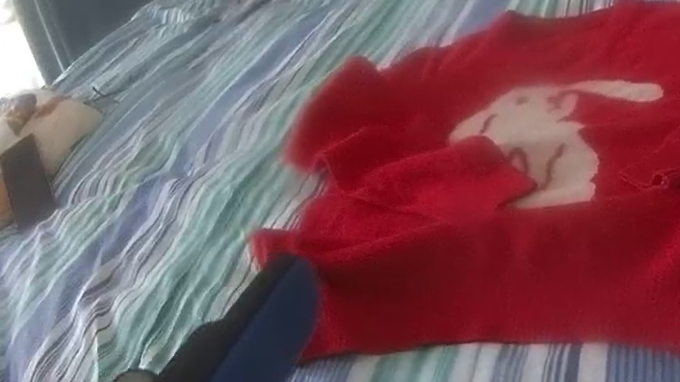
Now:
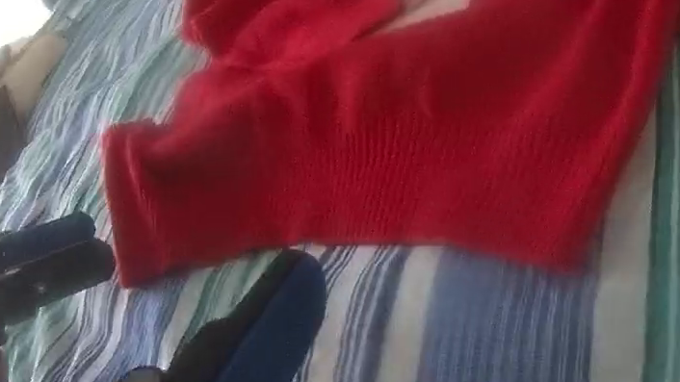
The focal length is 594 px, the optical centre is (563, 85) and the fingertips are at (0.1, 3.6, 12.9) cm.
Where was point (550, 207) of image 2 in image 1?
[679, 320]
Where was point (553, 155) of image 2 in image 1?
[678, 293]
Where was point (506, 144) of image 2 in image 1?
[644, 286]
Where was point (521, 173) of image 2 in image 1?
[658, 302]
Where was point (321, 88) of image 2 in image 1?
[495, 238]
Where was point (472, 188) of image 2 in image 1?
[624, 310]
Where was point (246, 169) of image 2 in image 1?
[422, 286]
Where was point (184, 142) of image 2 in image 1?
[360, 258]
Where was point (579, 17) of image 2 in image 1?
out of view
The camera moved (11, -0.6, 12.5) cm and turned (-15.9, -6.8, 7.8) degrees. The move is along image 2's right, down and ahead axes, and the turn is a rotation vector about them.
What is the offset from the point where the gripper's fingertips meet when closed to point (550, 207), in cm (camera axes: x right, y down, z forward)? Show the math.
In image 1: (679, 320)
Lens distortion: too large to triangulate
Estimated depth ≈ 17.2 cm
Right of the camera = (x − centre x) × depth / focal length = (550 − 563) × 17.2 / 594 = -0.4 cm
Down from the camera = (y − centre y) × depth / focal length = (207 − 85) × 17.2 / 594 = 3.5 cm
Offset = (right, down, depth) − fingertips = (-0.4, 3.5, 17.2) − (0.1, 3.6, 12.9) = (-0.5, -0.1, 4.3) cm
Between the fingers? no
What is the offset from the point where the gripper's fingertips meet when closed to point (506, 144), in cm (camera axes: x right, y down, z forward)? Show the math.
In image 1: (644, 286)
Lens distortion: small
Corrected for the turn = (644, 286) rotated by (15.9, 6.8, -7.8) degrees = (727, 100)
Parallax in x = 727 − 506 = 221 px
Pixels from centre = 727 − 563 = 164 px
Depth = (focal length × move right − pixels from centre × move ahead) / parallax = (594 × 11 − 164 × 12.5) / 221 = (6534 − 2050) / 221 = 4484 / 221 = 20.3 cm
Right of the camera = (x − centre x) × depth / focal length = (506 − 563) × 20.3 / 594 = -1.9 cm
Down from the camera = (y − centre y) × depth / focal length = (144 − 85) × 20.3 / 594 = 2.0 cm
Offset = (right, down, depth) − fingertips = (-1.9, 2.0, 20.3) − (0.1, 3.6, 12.9) = (-2.0, -1.6, 7.4) cm
Between the fingers? no
